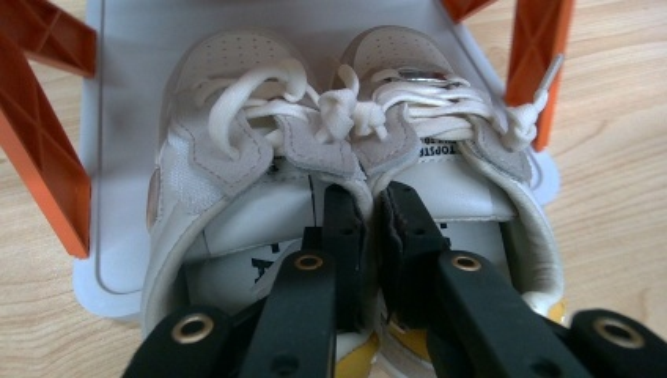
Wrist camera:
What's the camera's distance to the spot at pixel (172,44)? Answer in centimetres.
21.4 cm

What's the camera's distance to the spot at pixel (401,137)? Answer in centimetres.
9.7 cm

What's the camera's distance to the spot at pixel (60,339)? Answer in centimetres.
14.6 cm

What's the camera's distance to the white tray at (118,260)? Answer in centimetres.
15.4 cm

